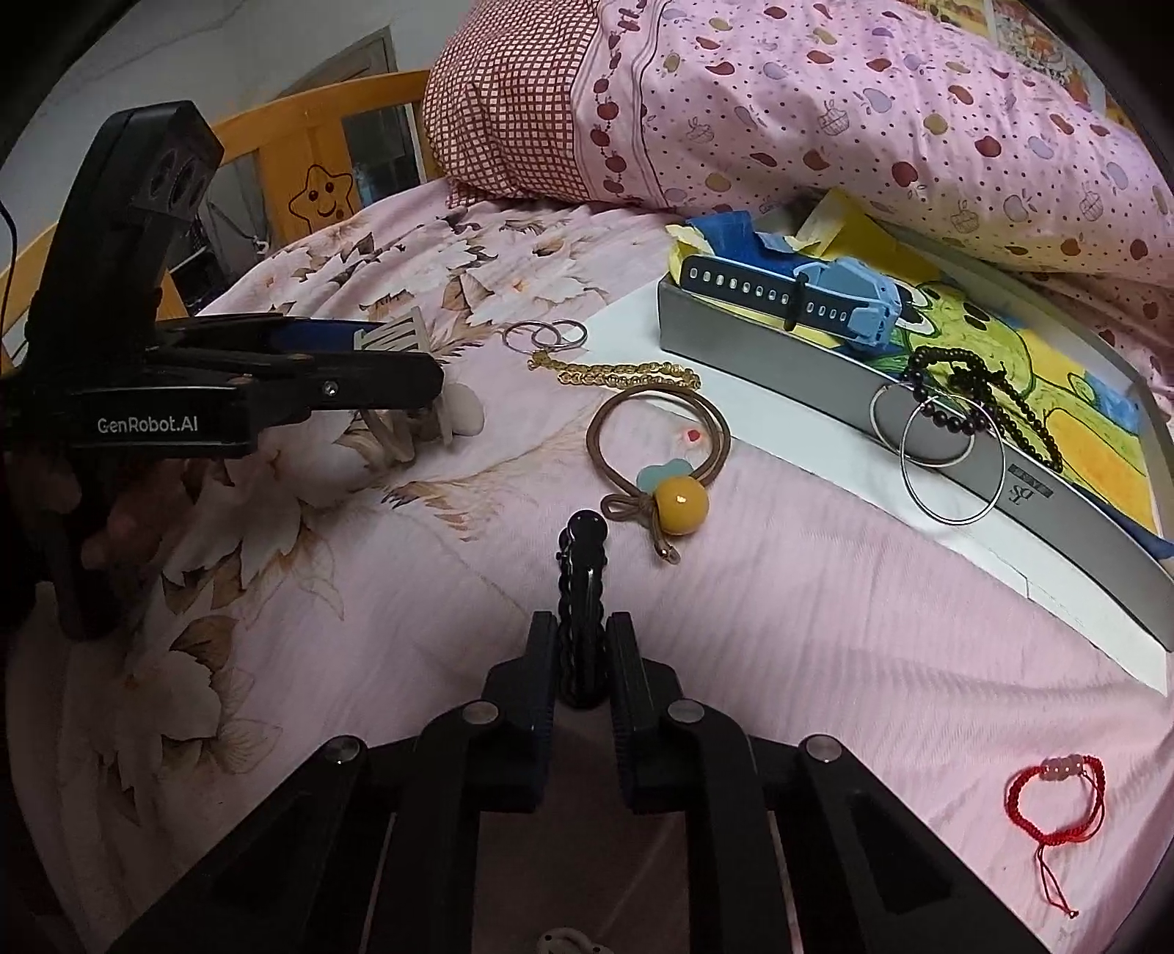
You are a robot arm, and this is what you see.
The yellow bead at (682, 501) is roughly 1.6 centimetres across.
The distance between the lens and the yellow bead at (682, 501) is 13.0 centimetres.
